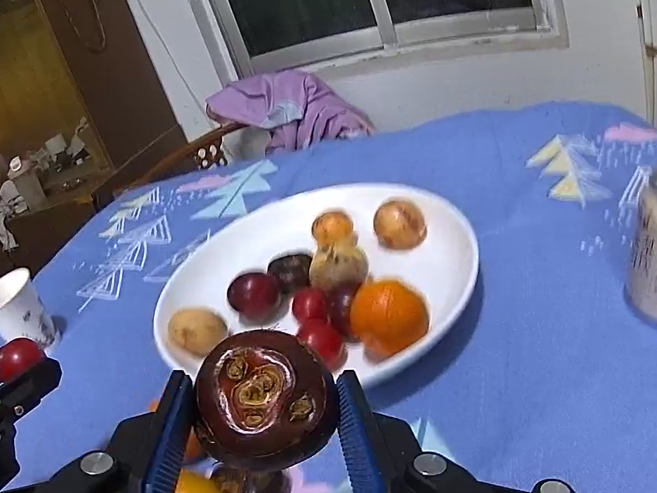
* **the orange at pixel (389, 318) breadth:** 42 millimeters.
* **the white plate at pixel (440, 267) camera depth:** 314 millimeters.
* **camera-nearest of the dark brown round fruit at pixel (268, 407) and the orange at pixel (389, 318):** The dark brown round fruit.
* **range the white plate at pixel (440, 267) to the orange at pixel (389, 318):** 111 millimeters.
